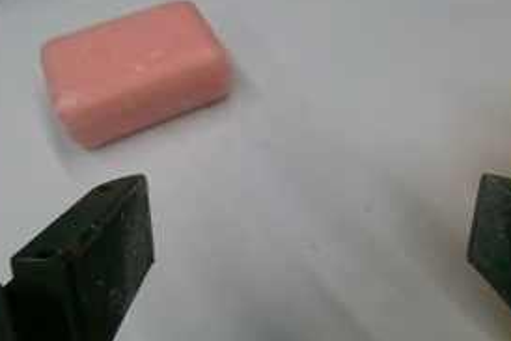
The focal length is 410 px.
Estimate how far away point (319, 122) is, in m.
0.187
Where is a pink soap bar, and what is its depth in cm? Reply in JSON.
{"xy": [137, 69], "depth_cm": 17.1}
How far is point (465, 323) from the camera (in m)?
0.137
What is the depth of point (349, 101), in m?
0.193
